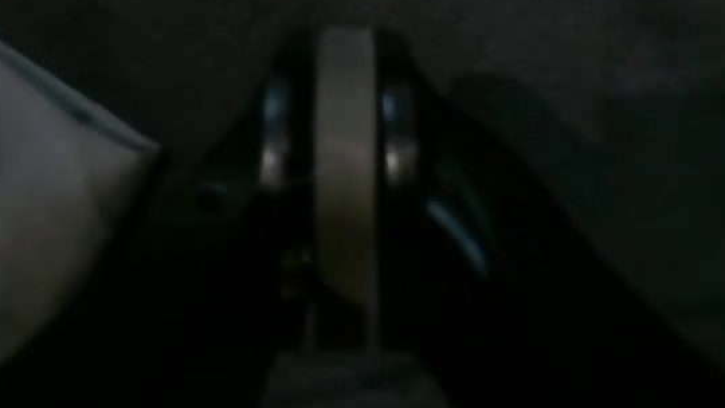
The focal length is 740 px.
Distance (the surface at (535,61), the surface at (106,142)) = 11.6 centimetres
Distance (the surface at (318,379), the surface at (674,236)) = 10.9 centimetres
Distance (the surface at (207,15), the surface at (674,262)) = 13.6 centimetres
